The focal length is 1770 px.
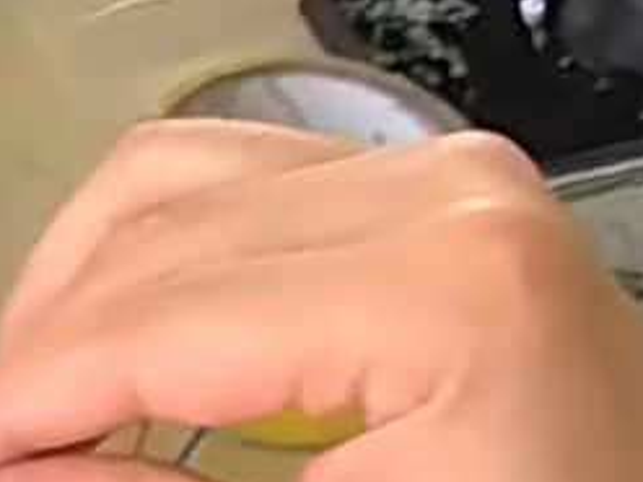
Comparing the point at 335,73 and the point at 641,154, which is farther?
the point at 641,154

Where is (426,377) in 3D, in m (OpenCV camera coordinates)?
(0.014, 0.018, 0.232)

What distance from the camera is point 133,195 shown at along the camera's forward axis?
11.10 inches

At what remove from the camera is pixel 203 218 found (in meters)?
0.262

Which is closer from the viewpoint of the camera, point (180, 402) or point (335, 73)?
point (180, 402)

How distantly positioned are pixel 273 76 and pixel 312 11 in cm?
7.8

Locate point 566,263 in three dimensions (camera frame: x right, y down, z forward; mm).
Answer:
(32, 3, 237)

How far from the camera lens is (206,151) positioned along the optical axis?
11.23 inches

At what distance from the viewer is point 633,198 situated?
1.510ft

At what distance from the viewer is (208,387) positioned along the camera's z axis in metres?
0.244

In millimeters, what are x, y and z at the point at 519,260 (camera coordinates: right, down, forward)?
(26, 3, 232)

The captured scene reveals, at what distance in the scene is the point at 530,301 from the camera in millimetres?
231

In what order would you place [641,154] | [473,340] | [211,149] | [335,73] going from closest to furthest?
[473,340] → [211,149] → [335,73] → [641,154]

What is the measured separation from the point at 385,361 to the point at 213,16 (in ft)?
0.948

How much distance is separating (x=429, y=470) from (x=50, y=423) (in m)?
0.057

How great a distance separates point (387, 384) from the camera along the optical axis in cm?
23.5

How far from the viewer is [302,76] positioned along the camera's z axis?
436 millimetres

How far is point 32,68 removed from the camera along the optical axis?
489 millimetres

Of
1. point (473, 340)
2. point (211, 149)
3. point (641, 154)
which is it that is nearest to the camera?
point (473, 340)

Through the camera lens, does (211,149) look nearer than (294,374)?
No

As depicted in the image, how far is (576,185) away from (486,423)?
248 mm

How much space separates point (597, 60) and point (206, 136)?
0.173 metres
